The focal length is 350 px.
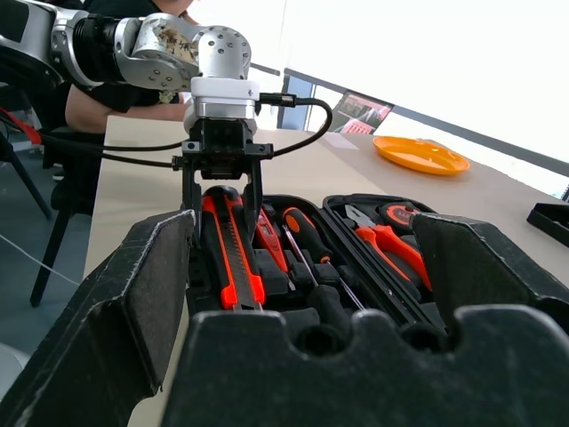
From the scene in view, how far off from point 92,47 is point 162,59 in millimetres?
64

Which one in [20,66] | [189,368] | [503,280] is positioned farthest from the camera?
[20,66]

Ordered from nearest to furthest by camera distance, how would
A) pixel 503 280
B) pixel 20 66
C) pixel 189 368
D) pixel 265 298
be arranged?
pixel 189 368 → pixel 503 280 → pixel 265 298 → pixel 20 66

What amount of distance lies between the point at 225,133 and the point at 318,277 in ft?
0.435

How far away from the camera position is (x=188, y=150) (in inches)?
10.47

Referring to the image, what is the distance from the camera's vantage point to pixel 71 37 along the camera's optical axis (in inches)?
12.33

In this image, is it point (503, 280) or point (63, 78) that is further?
point (63, 78)

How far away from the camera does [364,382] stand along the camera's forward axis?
1.63 inches

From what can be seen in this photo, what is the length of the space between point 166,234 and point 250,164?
0.216m

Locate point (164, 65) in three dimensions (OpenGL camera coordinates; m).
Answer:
(-0.109, 0.130, -0.315)

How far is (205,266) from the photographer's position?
25.2 cm

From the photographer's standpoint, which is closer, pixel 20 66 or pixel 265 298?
pixel 265 298

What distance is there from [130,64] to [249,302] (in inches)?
9.55

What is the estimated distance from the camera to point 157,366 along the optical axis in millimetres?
68

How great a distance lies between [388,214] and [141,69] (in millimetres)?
288

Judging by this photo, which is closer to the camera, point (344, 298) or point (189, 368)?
point (189, 368)

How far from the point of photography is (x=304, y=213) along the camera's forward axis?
0.377 metres

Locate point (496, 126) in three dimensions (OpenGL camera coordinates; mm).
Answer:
(574, 226, -961)

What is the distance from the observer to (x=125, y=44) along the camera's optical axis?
0.309 m

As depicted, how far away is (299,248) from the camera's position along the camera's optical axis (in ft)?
1.021

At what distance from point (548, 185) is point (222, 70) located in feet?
3.012

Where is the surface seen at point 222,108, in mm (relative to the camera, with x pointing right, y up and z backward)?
(-48, 78, -270)

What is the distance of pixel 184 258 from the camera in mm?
92
